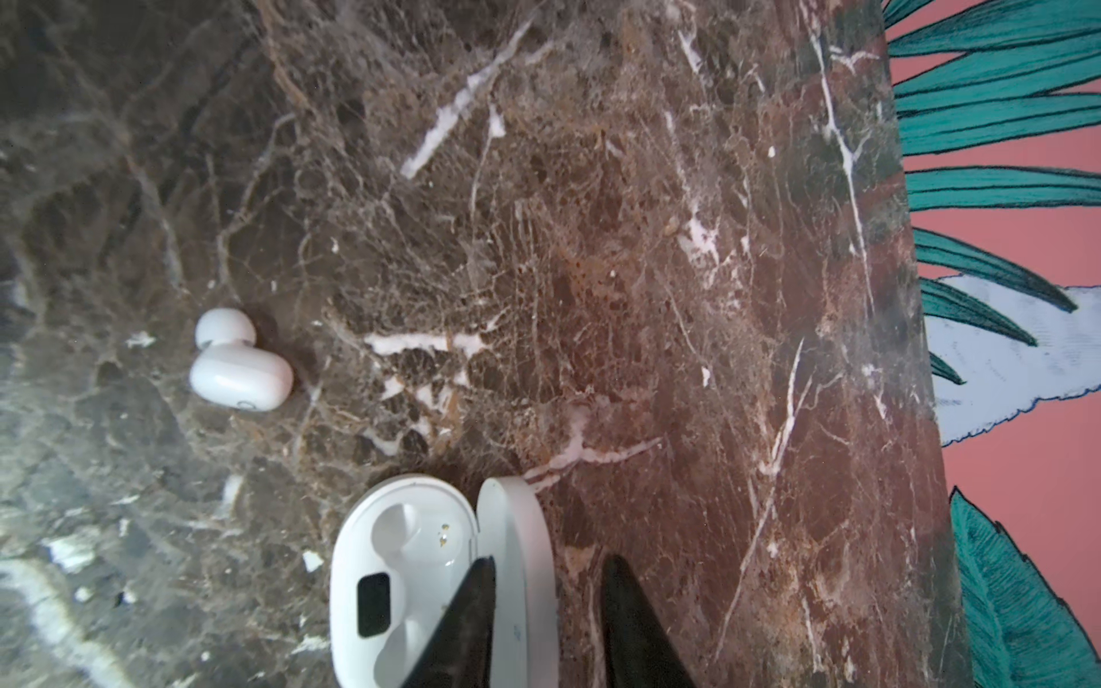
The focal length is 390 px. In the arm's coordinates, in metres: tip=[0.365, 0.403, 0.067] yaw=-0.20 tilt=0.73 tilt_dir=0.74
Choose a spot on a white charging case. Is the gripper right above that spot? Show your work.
White charging case: pixel (406, 571)
Where the gripper would land: (542, 577)
Gap right in the picture ≈ -0.027 m
Gap up in the picture ≈ -0.004 m
Picture right, in the arm's axes = (cos(yaw), sin(yaw)) = (cos(-0.20), sin(-0.20)) = (0.980, -0.199)
Picture up, in the arm's axes = (-sin(yaw), cos(yaw)) = (0.199, 0.980)
Move = gap right * picture right + gap up * picture up = -0.027 * (0.980, -0.199) + (-0.004) * (0.199, 0.980) = (-0.027, 0.001) m
New position = tip + move = (0.365, 0.403) + (-0.027, 0.001) = (0.338, 0.404) m
Length of the move = sqrt((-0.027)^2 + 0.001^2) = 0.027 m
Lined up (within 0.02 m)? 0.027 >= 0.02, so no
